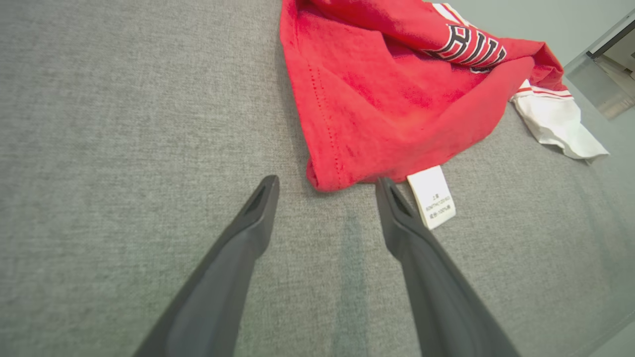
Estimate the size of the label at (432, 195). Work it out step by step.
Actual span: about 3.1 cm
Edges: (423, 170), (442, 223)
Span in the image = sqrt((442 - 423)^2 + (223 - 170)^2) = 56 px
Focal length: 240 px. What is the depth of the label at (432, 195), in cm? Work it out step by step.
Distance from the camera = focal length * actual span / span in the image = 240 * 3.1 / 56 = 13.3 cm
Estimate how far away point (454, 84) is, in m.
0.199
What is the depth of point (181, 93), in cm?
12.0
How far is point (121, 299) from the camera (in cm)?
8.0
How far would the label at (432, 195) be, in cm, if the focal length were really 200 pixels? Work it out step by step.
Distance from the camera = focal length * actual span / span in the image = 200 * 3.1 / 56 = 11.1 cm
